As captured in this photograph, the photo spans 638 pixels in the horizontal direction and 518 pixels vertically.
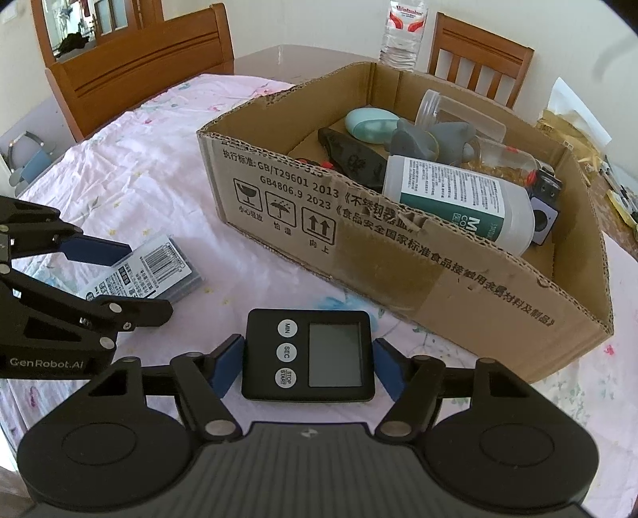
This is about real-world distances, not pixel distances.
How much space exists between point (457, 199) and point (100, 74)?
1.866 feet

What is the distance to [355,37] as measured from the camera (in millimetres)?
962

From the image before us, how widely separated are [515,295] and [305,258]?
4.70 inches

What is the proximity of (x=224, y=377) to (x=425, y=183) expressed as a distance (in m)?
0.123

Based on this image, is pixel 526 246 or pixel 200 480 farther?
pixel 526 246

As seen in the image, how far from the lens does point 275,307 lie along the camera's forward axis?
0.571ft

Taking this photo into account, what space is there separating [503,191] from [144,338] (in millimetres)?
220

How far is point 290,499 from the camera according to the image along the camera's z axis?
3.8 centimetres

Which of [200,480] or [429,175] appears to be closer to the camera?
[200,480]

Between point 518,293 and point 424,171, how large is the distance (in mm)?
74

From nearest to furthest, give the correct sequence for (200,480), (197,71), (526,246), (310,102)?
(200,480)
(526,246)
(310,102)
(197,71)

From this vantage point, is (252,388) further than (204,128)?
No

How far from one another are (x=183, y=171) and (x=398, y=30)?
37.3 centimetres

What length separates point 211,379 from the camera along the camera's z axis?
0.303 feet

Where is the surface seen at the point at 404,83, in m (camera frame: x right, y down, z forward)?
(0.106, -0.212, 0.270)

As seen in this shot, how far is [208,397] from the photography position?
0.068 metres

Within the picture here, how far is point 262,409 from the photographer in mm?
133

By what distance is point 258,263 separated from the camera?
0.625 ft

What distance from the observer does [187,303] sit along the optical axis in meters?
0.174

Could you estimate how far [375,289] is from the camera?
0.162 meters

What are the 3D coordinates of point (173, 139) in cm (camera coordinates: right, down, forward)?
(-14.9, -14.7, 27.7)

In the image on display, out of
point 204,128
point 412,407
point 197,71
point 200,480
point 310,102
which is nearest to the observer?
point 200,480

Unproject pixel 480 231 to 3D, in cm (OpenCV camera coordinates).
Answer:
(8.3, -2.0, 12.6)
